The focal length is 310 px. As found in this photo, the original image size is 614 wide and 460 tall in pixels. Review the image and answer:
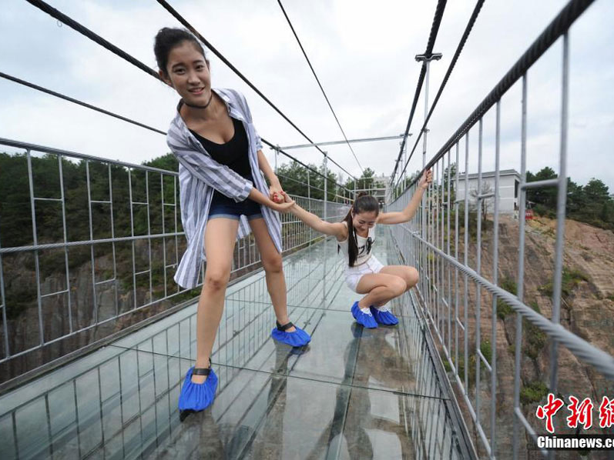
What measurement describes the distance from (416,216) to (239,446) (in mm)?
2414

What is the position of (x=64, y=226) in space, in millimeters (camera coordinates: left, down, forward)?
(1269, -18, 1693)

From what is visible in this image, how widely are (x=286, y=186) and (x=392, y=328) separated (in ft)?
14.6

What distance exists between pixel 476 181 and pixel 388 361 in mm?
1016

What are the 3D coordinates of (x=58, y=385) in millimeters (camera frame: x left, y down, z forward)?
(1082, 680, 1413)

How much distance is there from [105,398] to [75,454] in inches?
11.7

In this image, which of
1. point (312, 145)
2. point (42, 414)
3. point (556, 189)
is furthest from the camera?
point (312, 145)

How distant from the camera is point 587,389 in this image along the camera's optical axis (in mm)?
14499

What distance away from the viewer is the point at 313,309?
8.01 feet

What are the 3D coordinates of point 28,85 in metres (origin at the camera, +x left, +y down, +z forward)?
(1.38, -0.72, 1.62)

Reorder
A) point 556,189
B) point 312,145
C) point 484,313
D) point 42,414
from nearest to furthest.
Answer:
point 556,189 < point 42,414 < point 312,145 < point 484,313

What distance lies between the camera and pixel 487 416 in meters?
10.4

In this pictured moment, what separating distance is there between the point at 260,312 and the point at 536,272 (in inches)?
85.6

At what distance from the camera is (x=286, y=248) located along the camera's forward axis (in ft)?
17.0

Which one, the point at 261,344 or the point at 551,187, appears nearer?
the point at 551,187

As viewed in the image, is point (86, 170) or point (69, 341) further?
point (69, 341)

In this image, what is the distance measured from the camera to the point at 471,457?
991 mm

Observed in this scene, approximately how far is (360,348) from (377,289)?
402 mm

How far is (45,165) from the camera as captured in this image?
6.53 ft

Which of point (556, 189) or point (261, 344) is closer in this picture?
point (556, 189)

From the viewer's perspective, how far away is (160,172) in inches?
93.3

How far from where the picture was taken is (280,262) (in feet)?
5.92

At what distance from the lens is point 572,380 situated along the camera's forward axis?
49.4 feet
